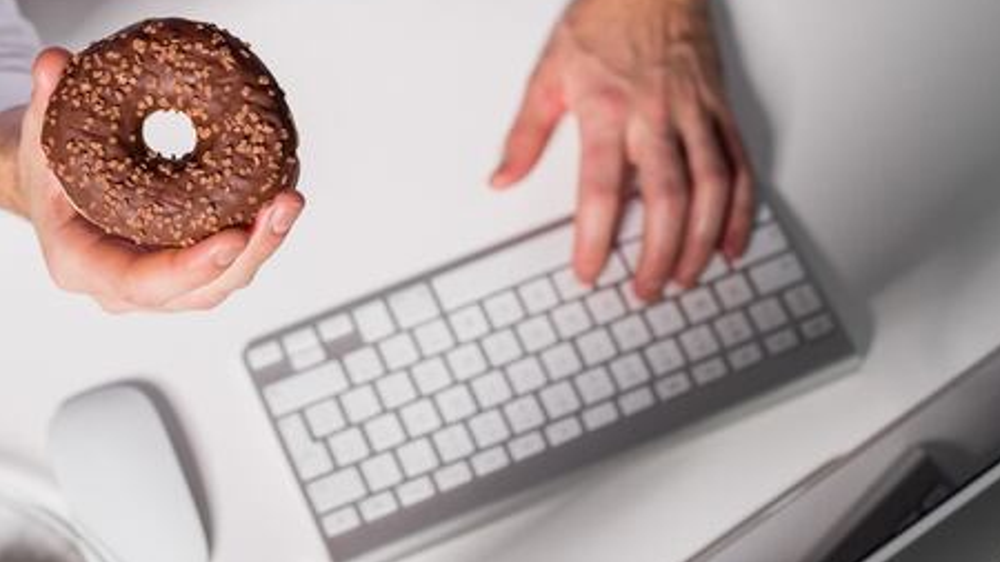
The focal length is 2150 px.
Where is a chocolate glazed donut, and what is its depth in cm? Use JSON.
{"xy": [178, 87], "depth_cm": 84.8}
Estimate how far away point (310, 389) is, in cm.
104.1
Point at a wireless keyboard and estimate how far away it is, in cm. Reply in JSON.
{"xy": [521, 376], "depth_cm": 104.7}
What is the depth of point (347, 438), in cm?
103.4
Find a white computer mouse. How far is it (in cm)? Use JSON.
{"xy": [132, 487], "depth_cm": 102.5}
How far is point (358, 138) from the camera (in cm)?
109.6
